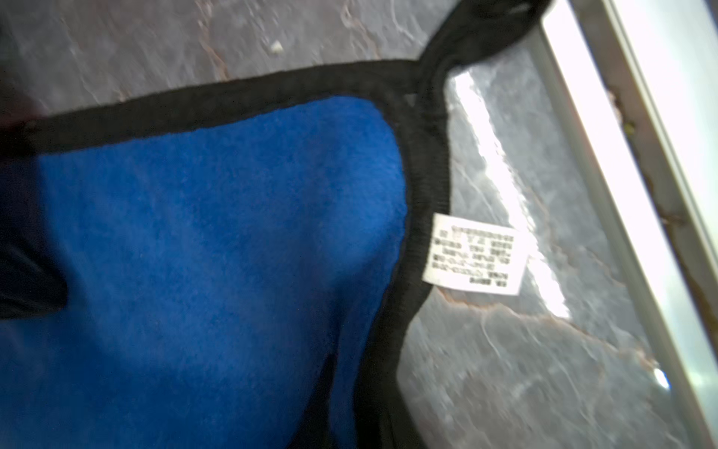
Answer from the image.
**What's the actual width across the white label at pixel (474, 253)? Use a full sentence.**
A grasp on the white label at pixel (474, 253) requires a jaw opening of about 3.2 cm.

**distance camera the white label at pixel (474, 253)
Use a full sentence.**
Looking through the camera, the white label at pixel (474, 253) is about 8.7 cm away.

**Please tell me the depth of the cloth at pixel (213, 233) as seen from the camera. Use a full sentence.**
The range from the camera to the cloth at pixel (213, 233) is 10.2 cm.

